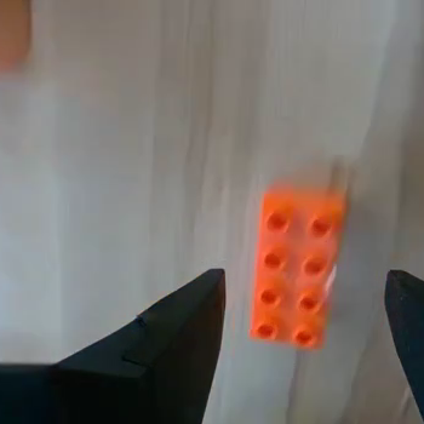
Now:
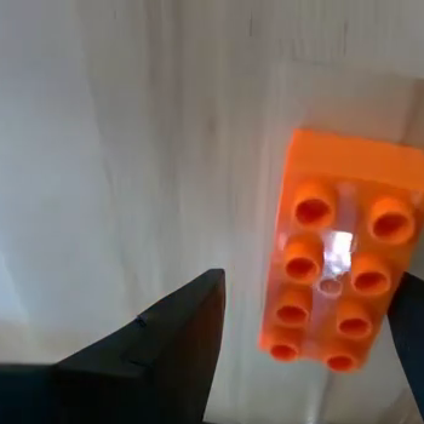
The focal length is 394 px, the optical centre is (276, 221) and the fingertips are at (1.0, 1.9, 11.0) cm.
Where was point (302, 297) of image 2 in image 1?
[275, 284]
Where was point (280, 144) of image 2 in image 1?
[260, 191]
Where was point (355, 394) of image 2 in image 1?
[320, 379]
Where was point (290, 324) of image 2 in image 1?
[268, 305]
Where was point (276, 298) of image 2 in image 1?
[260, 284]
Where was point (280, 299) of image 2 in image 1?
[262, 285]
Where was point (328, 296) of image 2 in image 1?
[291, 282]
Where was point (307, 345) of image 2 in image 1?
[280, 324]
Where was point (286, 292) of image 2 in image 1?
[265, 280]
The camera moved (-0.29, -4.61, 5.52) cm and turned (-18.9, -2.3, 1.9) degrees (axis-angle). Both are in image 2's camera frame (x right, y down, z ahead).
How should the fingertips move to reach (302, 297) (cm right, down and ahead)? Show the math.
Match in image 1: (275, 284)
Lens distortion: small
Without the rotation = (275, 284) rotated by (18.9, 2.3, -1.9) degrees = (291, 153)
Parallax in y = 153 − 297 = -144 px
Pixels from centre = 153 − 221 = -68 px
Depth = (focal length × move down − pixels from centre × move ahead) ÷ parallax = (394 × (-4.61) − (-68) × 5.52) ÷ (-144) = (-1816.34 − (-375.36)) ÷ (-144) = -1440.98 ÷ (-144) = 10.0 cm
Right of the camera = (x − centre x) × depth ÷ focal length = (302 − 276) × 10.0 ÷ 394 = 0.7 cm
Down from the camera = (y − centre y) × depth ÷ focal length = (297 − 221) × 10.0 ÷ 394 = 1.9 cm
From the fingertips = (right, down, depth) − fingertips = (0.7, 1.9, 10.0) − (1.0, 1.9, 11.0) = (-0.3, 0.0, -1.0) cm
Between the fingers? yes
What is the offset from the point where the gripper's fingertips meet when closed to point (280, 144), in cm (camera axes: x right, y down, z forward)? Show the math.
Match in image 1: (260, 191)
Lens distortion: small
Without the rotation = (260, 191) rotated by (18.9, 2.3, -1.9) degrees = (272, 52)
Parallax in y = 52 − 144 = -92 px
Pixels from centre = 52 − 221 = -169 px
Depth = (focal length × move down − pixels from centre × move ahead) ÷ parallax = (394 × (-4.61) − (-169) × 5.52) ÷ (-92) = (-1816.34 − (-932.88)) ÷ (-92) = -883.46 ÷ (-92) = 9.6 cm
Right of the camera = (x − centre x) × depth ÷ focal length = (280 − 276) × 9.6 ÷ 394 = 0.1 cm
Down from the camera = (y − centre y) × depth ÷ focal length = (144 − 221) × 9.6 ÷ 394 = -1.9 cm
From the fingertips = (right, down, depth) − fingertips = (0.1, -1.9, 9.6) − (1.0, 1.9, 11.0) = (-0.9, -3.8, -1.4) cm
Between the fingers? no
